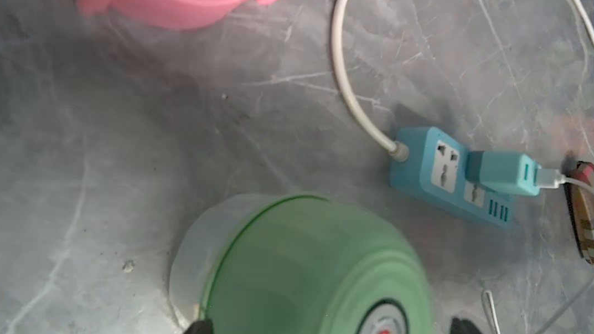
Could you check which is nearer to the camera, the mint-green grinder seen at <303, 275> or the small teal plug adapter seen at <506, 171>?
mint-green grinder
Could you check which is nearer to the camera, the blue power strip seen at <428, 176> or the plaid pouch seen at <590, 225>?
blue power strip
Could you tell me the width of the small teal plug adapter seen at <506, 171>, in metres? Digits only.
0.034
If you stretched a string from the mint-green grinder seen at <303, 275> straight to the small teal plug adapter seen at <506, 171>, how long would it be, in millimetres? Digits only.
228
